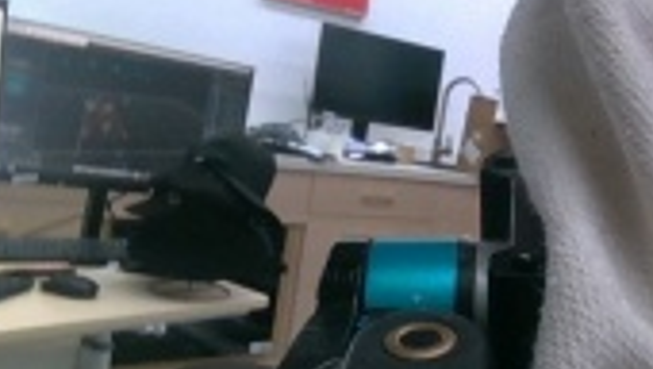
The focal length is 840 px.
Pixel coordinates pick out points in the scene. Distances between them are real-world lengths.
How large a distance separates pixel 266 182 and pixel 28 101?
0.503m

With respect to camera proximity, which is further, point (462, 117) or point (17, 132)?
point (462, 117)

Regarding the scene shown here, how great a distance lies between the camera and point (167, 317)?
1.651 m

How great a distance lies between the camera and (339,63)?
11.432 feet

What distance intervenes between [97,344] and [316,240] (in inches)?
45.74

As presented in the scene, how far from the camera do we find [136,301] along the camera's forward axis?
1690mm

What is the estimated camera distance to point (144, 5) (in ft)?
10.595

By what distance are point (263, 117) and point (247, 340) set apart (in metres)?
0.933

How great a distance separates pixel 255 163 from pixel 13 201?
92.0cm

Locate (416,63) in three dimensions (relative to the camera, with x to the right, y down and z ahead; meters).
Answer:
(0.401, -0.530, 3.656)

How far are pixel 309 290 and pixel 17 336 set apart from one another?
5.569ft

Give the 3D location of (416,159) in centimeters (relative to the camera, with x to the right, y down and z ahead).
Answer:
(39.3, -10.7, 358.2)

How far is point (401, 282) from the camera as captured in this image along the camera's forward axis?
0.281 ft

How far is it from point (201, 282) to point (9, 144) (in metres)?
0.464

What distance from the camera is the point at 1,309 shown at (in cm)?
154.8

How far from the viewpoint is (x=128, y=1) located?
10.507ft

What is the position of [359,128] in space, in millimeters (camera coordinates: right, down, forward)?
(149, -234, 3550)

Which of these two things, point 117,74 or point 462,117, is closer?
point 117,74

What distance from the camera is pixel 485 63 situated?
3986 mm

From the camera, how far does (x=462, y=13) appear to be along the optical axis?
3.897 meters
